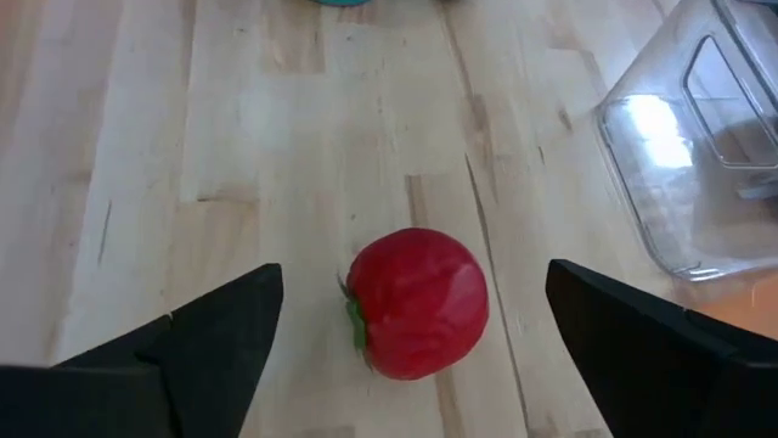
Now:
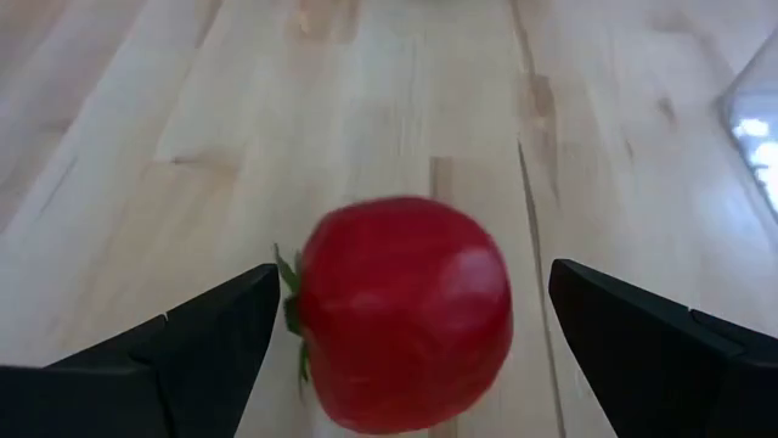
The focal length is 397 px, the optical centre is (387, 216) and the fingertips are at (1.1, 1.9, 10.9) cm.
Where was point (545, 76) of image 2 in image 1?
[479, 94]
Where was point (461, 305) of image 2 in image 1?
[462, 301]
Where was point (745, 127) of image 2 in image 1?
[615, 131]
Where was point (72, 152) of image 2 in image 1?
[103, 201]
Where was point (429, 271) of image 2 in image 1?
[442, 284]
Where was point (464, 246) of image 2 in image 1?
[462, 266]
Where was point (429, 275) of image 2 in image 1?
[442, 286]
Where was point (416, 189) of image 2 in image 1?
[398, 204]
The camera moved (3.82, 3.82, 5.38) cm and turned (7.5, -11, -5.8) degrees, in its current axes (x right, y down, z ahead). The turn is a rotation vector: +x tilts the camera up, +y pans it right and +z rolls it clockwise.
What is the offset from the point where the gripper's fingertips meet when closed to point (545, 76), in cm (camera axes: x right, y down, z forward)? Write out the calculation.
In image 1: (479, 94)
Lens distortion: small
Corrected for the turn = (479, 94) rotated by (-7.5, 11, 5.8) degrees = (570, 157)
Parallax in y = 157 - 76 = 81 px
Pixels from centre = 157 - 216 = -59 px
Depth = (focal length · move down - pixels from centre · move ahead) / parallax = (397 · 3.82 - (-59) · 5.38) / 81 = (1516.54 - (-317.42)) / 81 = 1833.96 / 81 = 22.6 cm
Right of the camera = (x - centre x) · depth / focal length = (545 - 387) · 22.6 / 397 = 9.0 cm
Down from the camera = (y - centre y) · depth / focal length = (76 - 216) · 22.6 / 397 = -8.0 cm
Offset = (right, down, depth) - fingertips = (9.0, -8.0, 22.6) - (1.1, 1.9, 10.9) = (7.9, -9.9, 11.7) cm
Between the fingers? no
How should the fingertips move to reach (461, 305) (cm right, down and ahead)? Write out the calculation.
In image 1: (462, 301)
Lens distortion: small
Corrected for the turn = (462, 301) rotated by (-7.5, 11, 5.8) degrees = (537, 376)
Parallax in x = 537 - 461 = 76 px
Pixels from centre = 537 - 387 = 150 px
Depth = (focal length · move right - pixels from centre · move ahead) / parallax = (397 · 3.82 - 150 · 5.38) / 76 = (1516.54 - 807) / 76 = 709.54 / 76 = 9.3 cm
Right of the camera = (x - centre x) · depth / focal length = (461 - 387) · 9.3 / 397 = 1.7 cm
Down from the camera = (y - centre y) · depth / focal length = (305 - 216) · 9.3 / 397 = 2.1 cm
Offset = (right, down, depth) - fingertips = (1.7, 2.1, 9.3) - (1.1, 1.9, 10.9) = (0.6, 0.2, -1.6) cm
Between the fingers? yes
